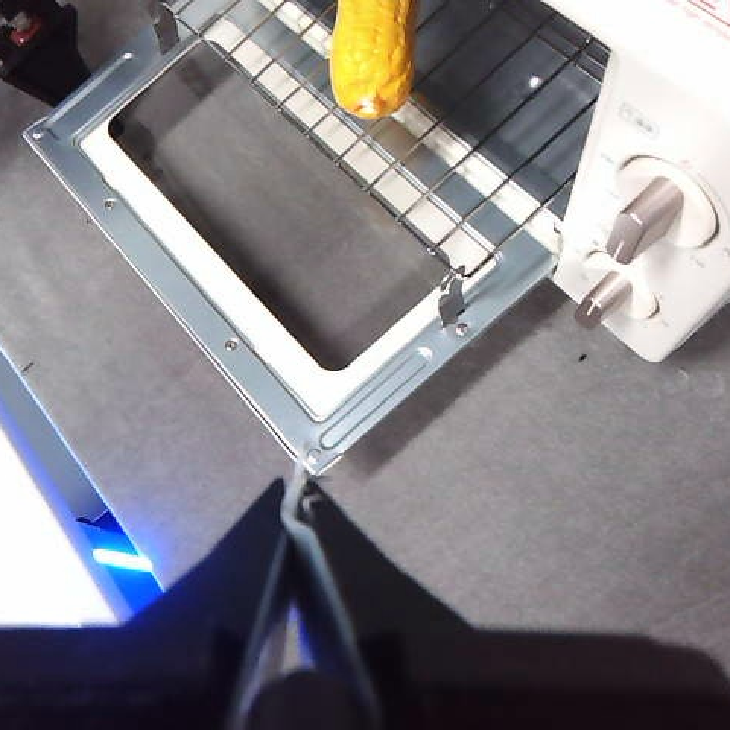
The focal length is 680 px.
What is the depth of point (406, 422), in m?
0.380
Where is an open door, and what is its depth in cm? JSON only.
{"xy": [256, 373], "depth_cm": 36.5}
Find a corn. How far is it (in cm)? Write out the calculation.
Position in the image: (371, 52)
Edges: (329, 60), (412, 60)
Size in the image = 412 - 329 = 83 px
Actual size ~ 3.9 cm
Distance from the camera = focal length * actual size / size in the image = 680 * 3.9 / 83 = 32.0 cm
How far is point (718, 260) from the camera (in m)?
0.225
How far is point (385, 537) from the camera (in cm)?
36.7
